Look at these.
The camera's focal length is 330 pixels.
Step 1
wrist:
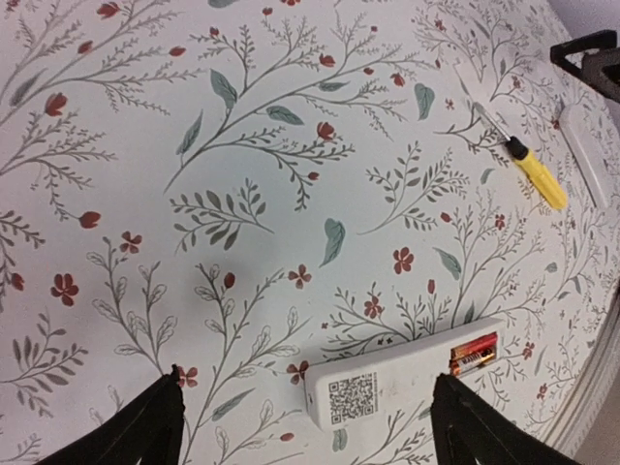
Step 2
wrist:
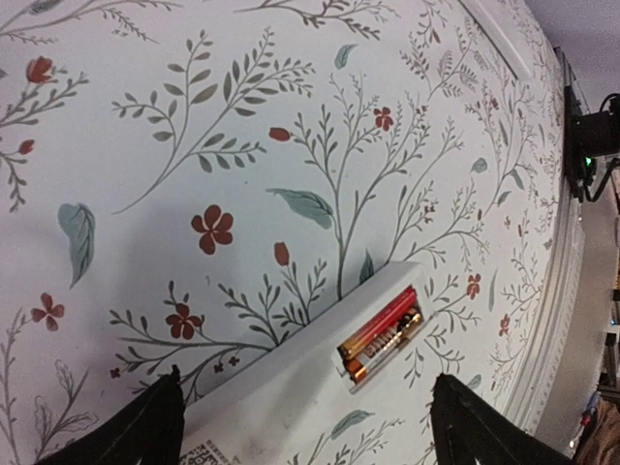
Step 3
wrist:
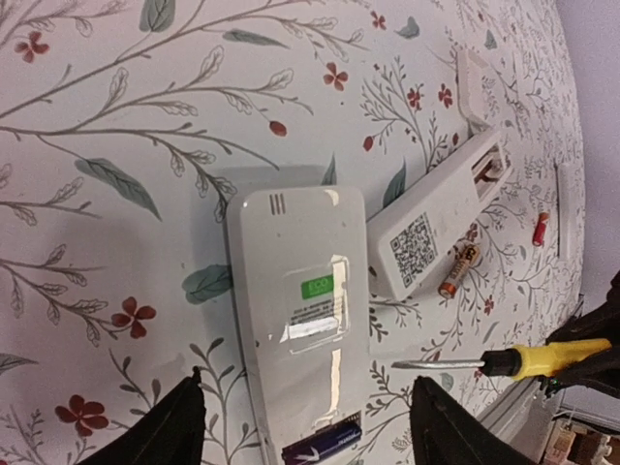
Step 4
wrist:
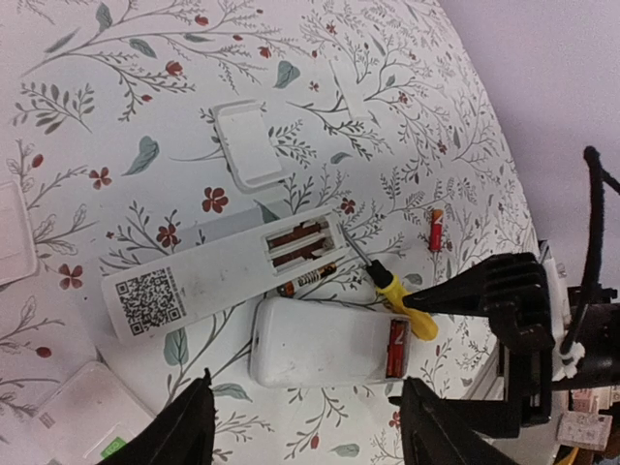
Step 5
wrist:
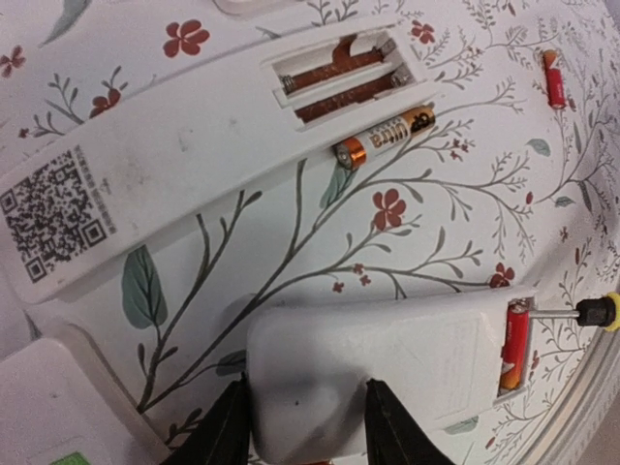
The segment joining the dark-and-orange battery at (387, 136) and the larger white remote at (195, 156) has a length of 6.4 centimeters.
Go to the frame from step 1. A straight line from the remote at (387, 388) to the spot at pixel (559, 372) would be 24.6 centimeters long.
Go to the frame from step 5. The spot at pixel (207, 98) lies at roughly 7.9 centimeters from the camera.
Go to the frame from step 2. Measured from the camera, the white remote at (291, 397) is 10.6 centimeters away.
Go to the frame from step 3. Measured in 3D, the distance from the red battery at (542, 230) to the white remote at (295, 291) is 31.1 centimeters.
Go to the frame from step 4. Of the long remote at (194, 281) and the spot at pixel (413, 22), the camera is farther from the spot at pixel (413, 22).
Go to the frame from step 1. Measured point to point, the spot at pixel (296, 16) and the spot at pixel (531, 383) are 36.6 centimeters apart.
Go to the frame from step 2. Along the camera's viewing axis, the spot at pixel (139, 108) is 10.5 centimeters out.
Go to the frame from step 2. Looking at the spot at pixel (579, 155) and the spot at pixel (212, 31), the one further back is the spot at pixel (579, 155).
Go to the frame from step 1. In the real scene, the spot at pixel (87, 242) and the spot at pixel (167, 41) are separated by 12.8 centimeters, point to point.
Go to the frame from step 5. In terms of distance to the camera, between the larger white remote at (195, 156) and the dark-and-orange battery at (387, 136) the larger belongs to the dark-and-orange battery.
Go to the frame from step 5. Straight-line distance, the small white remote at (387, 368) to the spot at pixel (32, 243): 10.8 centimeters.
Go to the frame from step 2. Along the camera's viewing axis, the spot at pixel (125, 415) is 6.5 centimeters out.
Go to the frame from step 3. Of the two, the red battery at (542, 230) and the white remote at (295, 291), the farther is the red battery.
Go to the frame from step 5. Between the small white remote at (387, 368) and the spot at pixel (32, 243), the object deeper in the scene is the small white remote at (387, 368).
